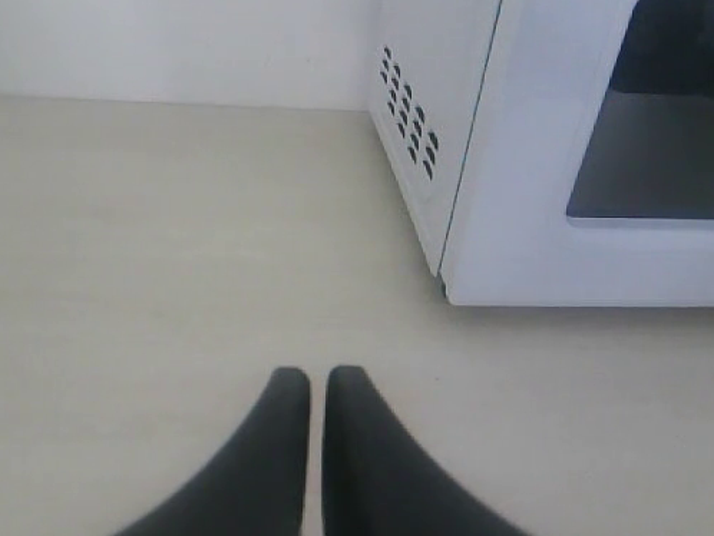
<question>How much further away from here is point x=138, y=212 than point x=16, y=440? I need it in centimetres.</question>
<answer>17</answer>
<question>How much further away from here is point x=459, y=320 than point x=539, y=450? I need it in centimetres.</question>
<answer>7</answer>
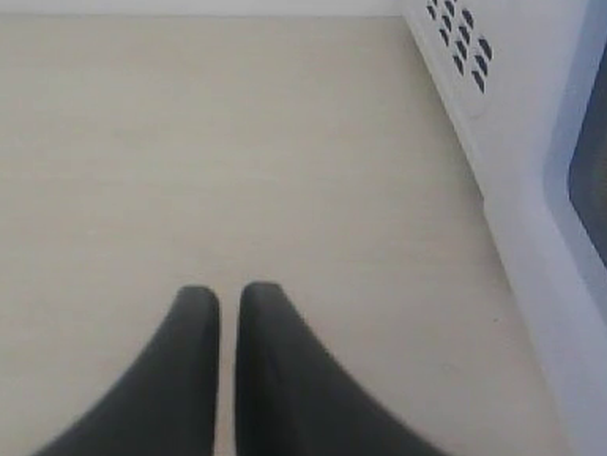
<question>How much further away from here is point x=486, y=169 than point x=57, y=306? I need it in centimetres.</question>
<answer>6</answer>
